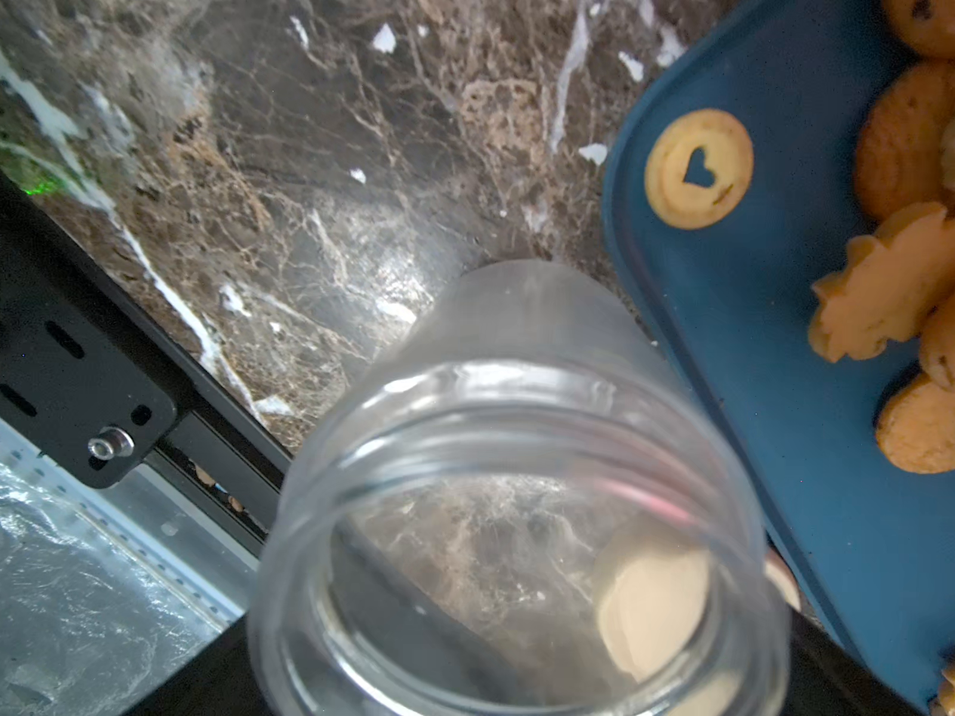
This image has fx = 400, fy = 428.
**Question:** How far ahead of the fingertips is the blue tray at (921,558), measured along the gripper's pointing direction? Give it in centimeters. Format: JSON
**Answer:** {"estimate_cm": 5.2}

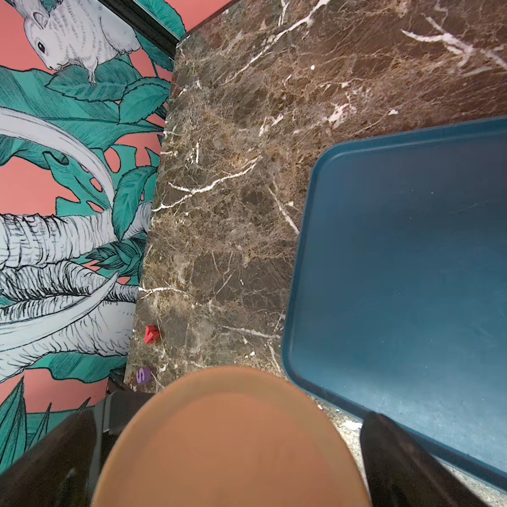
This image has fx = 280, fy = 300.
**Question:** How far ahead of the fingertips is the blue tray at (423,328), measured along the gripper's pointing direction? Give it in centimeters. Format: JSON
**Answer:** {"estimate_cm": 14.6}

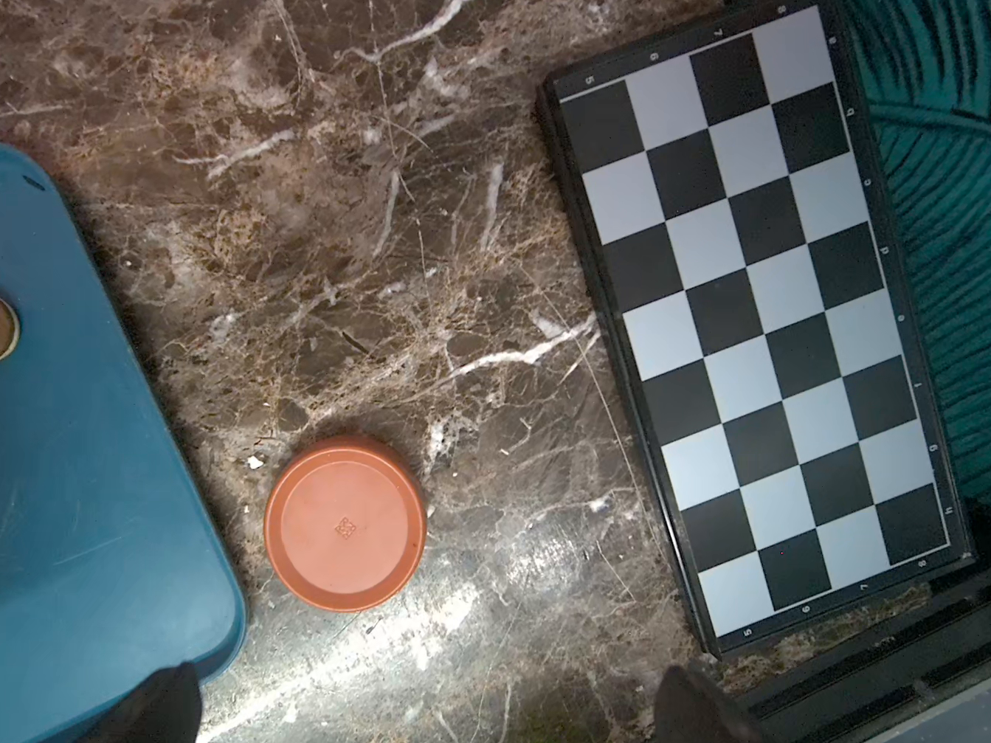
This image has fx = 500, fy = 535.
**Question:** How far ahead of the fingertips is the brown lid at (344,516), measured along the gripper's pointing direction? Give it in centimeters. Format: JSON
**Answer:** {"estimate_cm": 13.7}

